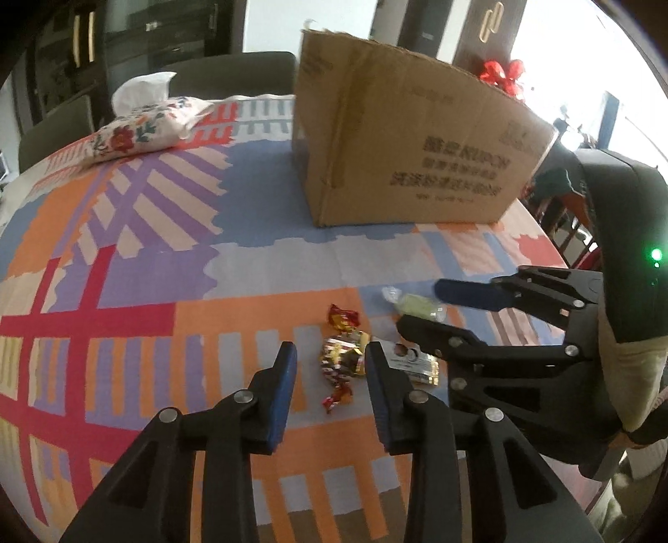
[INFO] floral tissue pouch (x, y): 142,125
[INFO] can see the patterned tablecloth: yes
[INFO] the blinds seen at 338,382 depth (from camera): can't see any blinds
[INFO] the large cardboard box seen at 401,150 distance from lens: 16 cm
